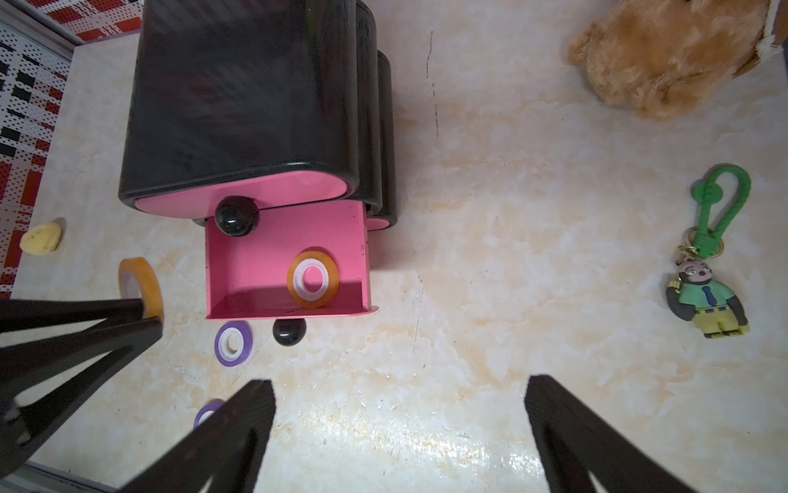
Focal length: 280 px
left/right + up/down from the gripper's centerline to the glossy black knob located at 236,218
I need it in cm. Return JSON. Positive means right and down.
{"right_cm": -12.4, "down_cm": -0.9}
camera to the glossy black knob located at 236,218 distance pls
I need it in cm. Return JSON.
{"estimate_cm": 21.2}
